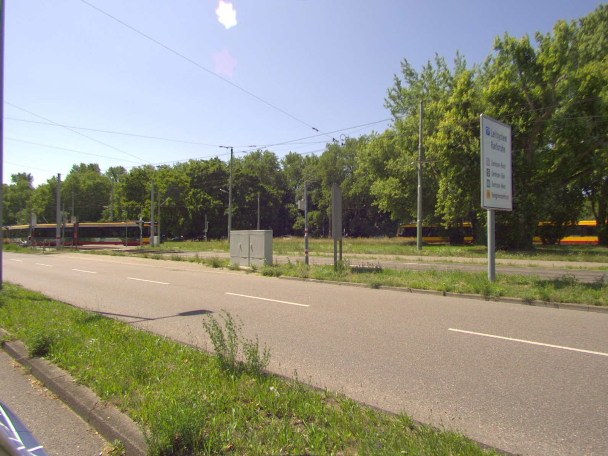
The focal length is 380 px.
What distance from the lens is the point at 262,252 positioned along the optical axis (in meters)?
16.7

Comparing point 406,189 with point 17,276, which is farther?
point 406,189

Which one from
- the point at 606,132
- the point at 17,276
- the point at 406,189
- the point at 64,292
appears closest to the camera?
the point at 64,292

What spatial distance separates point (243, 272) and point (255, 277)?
201 centimetres

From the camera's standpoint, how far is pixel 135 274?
16121 mm

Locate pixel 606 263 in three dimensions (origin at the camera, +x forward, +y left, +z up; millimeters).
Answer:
(17542, -14028, -1597)

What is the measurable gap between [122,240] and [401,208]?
128ft

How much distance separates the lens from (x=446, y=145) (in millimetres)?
24300

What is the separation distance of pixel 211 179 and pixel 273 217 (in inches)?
582

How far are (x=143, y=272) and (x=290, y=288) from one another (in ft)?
30.5

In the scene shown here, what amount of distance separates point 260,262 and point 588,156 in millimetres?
21991

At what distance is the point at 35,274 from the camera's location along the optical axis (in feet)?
52.2

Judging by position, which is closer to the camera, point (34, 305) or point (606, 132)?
point (34, 305)

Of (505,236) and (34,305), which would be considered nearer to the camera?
(34,305)

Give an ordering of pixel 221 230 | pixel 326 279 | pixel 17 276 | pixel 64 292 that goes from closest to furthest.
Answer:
pixel 64 292, pixel 326 279, pixel 17 276, pixel 221 230

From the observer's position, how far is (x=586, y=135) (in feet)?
73.1

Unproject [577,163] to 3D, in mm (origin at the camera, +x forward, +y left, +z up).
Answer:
(24150, -17485, 3988)

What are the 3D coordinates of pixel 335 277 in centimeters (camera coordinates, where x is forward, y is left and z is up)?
(1257, -105, -161)

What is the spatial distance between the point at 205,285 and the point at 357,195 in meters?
67.6

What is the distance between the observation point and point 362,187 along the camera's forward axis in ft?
258

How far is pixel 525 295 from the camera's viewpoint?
861 cm

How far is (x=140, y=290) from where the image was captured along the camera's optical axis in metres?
10.6

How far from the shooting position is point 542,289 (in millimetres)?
9072
